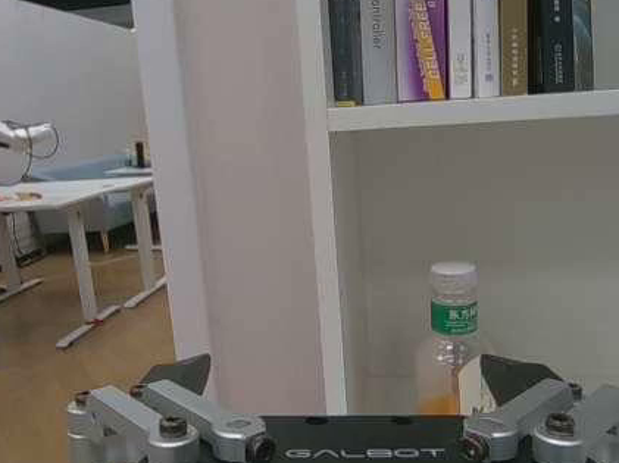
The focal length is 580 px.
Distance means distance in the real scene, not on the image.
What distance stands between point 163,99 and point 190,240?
0.583 ft

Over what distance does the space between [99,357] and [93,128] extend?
9.521ft

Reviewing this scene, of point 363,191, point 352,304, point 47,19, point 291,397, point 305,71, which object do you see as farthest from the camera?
point 47,19

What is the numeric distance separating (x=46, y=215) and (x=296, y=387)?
4.273 meters

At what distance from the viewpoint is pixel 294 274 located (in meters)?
0.763

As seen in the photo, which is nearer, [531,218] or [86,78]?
[531,218]

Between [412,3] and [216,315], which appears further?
[216,315]

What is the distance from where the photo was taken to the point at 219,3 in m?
0.703

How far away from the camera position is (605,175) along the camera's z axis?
2.187 ft

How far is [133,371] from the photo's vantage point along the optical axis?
252.6 centimetres

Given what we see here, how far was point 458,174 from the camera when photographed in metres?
0.690

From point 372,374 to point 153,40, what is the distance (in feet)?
1.609

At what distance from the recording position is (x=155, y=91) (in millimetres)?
729

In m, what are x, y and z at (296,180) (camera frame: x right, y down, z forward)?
(-0.016, -0.062, 0.735)

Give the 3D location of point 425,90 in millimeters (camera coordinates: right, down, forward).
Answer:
(98, -118, 502)

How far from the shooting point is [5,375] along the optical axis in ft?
8.427

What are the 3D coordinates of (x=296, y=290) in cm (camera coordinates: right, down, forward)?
(-1.6, 7.7, 76.7)

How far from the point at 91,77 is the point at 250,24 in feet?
15.848

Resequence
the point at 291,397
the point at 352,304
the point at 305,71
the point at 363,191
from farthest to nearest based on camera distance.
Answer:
the point at 291,397
the point at 363,191
the point at 352,304
the point at 305,71

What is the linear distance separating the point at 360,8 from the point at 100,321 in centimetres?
293.2

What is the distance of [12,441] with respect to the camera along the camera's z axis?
204.6cm

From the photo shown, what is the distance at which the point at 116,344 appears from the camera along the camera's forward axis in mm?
2832

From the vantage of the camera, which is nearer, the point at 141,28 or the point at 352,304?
the point at 352,304
